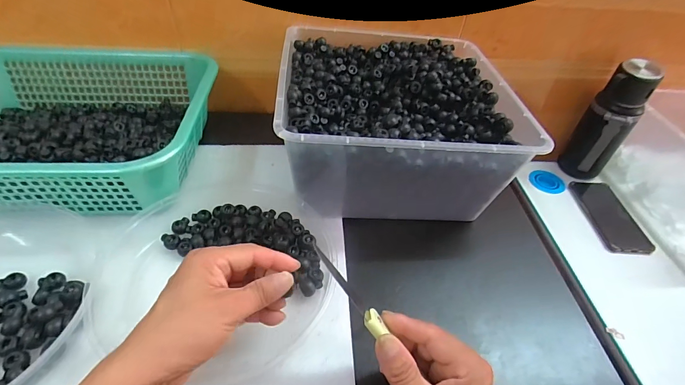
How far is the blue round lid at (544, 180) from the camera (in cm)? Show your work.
Endpoints: (528, 175), (565, 189)
Actual size: about 7.8 cm
Size in the image = sqrt((565 - 528)^2 + (189 - 175)^2) = 40 px
Focal length: about 360 px
Depth = focal length * actual size / size in the image = 360 * 7.8 / 40 = 70.2 cm
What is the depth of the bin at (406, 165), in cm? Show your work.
Endpoints: (275, 133), (549, 135)
Actual size: about 38.8 cm
Size in the image = sqrt((549 - 275)^2 + (135 - 133)^2) = 274 px
Depth = focal length * actual size / size in the image = 360 * 38.8 / 274 = 51.0 cm
